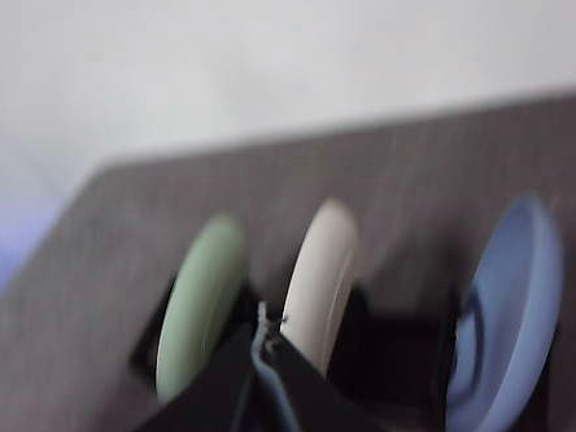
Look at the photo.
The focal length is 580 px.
Q: From where this photo was taken, how far away is the green plate at x=200, y=304?
A: About 524 mm.
Q: Checking: how far is the rack at x=393, y=352 from the green plate at x=200, y=304?
A: About 197 mm.
Q: From where the camera stands, is the spot at x=389, y=222 or the rack at x=393, y=352 closer?
A: The rack at x=393, y=352 sits closer.
Q: How far does the camera sit from the spot at x=186, y=305?
A: About 512 mm.
Q: Give the depth of the spot at x=226, y=339 relative to the camera.
A: Around 622 mm.
Q: how far away is the spot at x=22, y=328 from the camera in this shot
A: Roughly 878 mm from the viewpoint.
